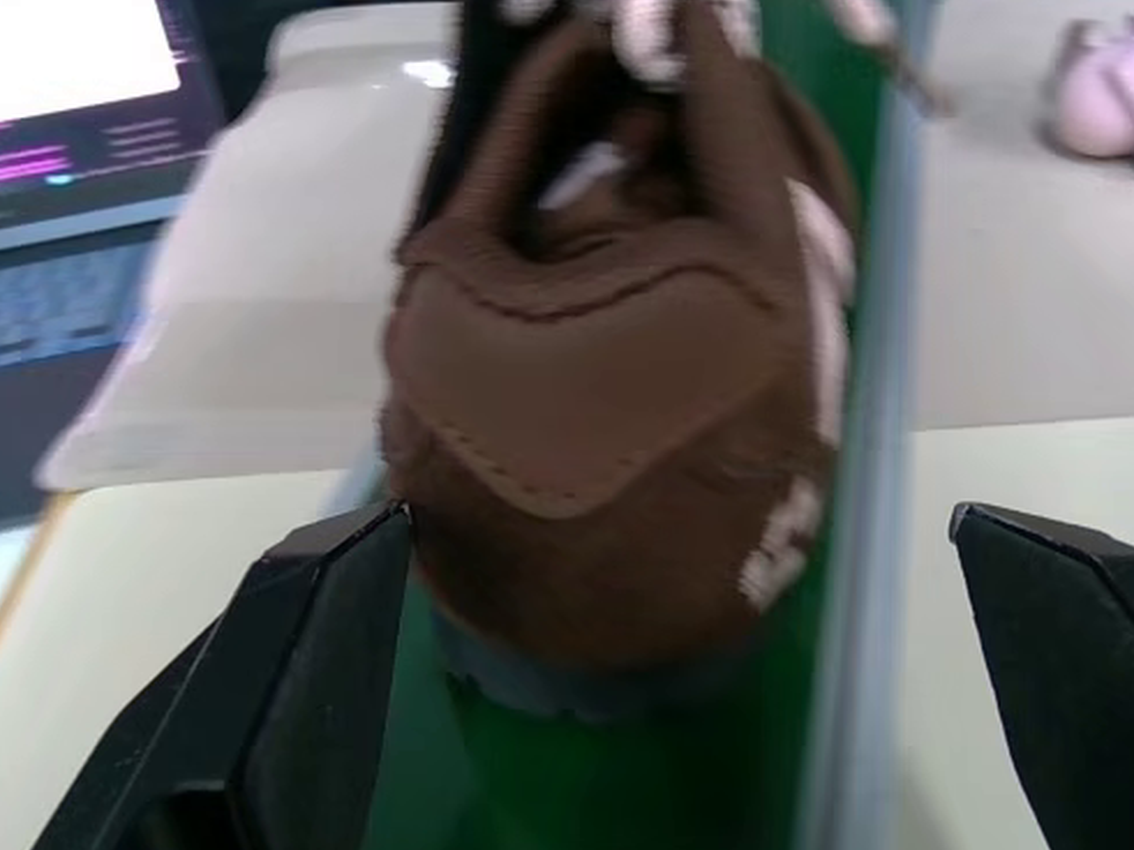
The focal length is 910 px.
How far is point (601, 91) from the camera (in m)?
0.116
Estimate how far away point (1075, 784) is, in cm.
8.0
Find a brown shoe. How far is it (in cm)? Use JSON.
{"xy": [620, 336], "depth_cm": 9.4}
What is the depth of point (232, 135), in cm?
39.6
